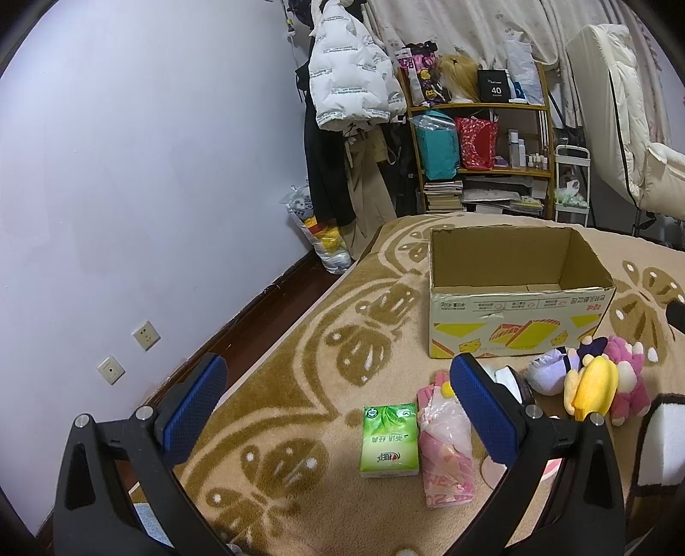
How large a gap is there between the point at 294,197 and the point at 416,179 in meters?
0.62

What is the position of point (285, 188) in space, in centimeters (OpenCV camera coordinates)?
(-27.0, -46.0, 127.4)

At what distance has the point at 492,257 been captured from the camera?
1.151 ft

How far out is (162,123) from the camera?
2.310 feet

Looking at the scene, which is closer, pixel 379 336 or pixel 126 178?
pixel 379 336

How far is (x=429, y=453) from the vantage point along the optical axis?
0.20m

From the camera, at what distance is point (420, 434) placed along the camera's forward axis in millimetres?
217

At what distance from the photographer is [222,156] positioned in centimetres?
96.0

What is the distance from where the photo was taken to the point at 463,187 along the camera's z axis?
1.16 metres

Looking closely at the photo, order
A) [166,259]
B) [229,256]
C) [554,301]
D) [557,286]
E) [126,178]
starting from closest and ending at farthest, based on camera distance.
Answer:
[554,301] → [557,286] → [126,178] → [166,259] → [229,256]

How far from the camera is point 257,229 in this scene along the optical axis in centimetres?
117.8

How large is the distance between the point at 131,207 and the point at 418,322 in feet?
3.14

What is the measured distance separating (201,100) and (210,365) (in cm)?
118.9

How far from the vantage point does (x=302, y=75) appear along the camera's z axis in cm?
92.6

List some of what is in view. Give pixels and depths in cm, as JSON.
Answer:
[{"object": "green tissue pack", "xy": [388, 440], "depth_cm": 20.8}, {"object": "pink plastic-wrapped packet", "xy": [444, 444], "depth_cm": 19.4}]

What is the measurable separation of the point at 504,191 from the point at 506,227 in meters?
1.02

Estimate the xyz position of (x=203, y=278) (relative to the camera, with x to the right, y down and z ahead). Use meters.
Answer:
(-0.555, -0.002, 0.982)

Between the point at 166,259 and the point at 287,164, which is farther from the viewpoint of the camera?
the point at 287,164
